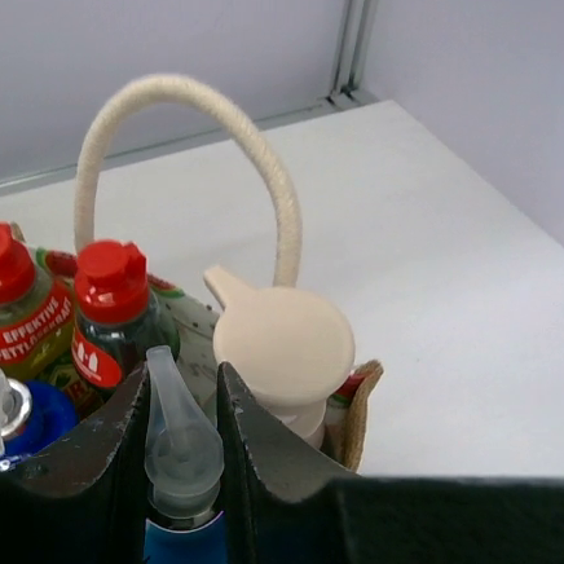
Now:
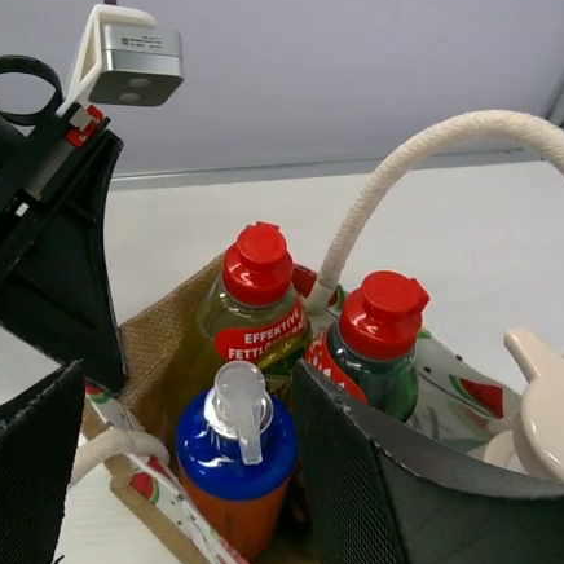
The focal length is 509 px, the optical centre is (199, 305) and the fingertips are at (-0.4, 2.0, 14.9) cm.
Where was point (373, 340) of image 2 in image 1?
[106, 309]
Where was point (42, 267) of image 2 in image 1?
out of view
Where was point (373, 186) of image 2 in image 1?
[84, 164]
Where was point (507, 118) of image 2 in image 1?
[160, 81]
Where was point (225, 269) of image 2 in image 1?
out of view
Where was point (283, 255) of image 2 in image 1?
[9, 249]
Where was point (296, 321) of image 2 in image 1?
[58, 309]
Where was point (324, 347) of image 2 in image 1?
[76, 327]
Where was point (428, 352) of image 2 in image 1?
[190, 309]
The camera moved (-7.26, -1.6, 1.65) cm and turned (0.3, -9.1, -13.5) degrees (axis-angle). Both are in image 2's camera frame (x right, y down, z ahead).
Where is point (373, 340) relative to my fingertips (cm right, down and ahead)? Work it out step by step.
In image 1: (106, 309)
Lens distortion: small
Corrected for the turn = (106, 309) rotated by (-0.3, 9.1, 13.5) degrees = (188, 299)
Disparity in x = 188 - 373 = -185 px
Pixels from centre = 188 - 199 = -11 px
Depth = (focal length * move right - pixels from centre * move ahead) / disparity = (509 * (-7.26) - (-11) * 1.65) / (-185) = (-3695.34 - (-18.15)) / (-185) = -3677.19 / (-185) = 19.9 cm
Right of the camera = (x - centre x) * depth / focal length = (373 - 199) * 19.9 / 509 = 6.8 cm
Down from the camera = (y - centre y) * depth / focal length = (340 - 305) * 19.9 / 509 = 1.4 cm
From the fingertips = (right, down, depth) - fingertips = (6.8, 1.4, 19.9) - (-0.4, 2.0, 14.9) = (7.2, -0.6, 5.0) cm
Between the fingers? no
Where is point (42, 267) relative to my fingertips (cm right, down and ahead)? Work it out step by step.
In image 1: out of view, so can't triangulate
Depth ≈ 22.5 cm
Right of the camera = (x - centre x) * depth / focal length = (42 - 199) * 22.5 / 509 = -6.9 cm
Down from the camera = (y - centre y) * depth / focal length = (267 - 305) * 22.5 / 509 = -1.7 cm
From the fingertips = (right, down, depth) - fingertips = (-6.9, -1.7, 22.5) - (-0.4, 2.0, 14.9) = (-6.5, -3.7, 7.6) cm
Between the fingers? no
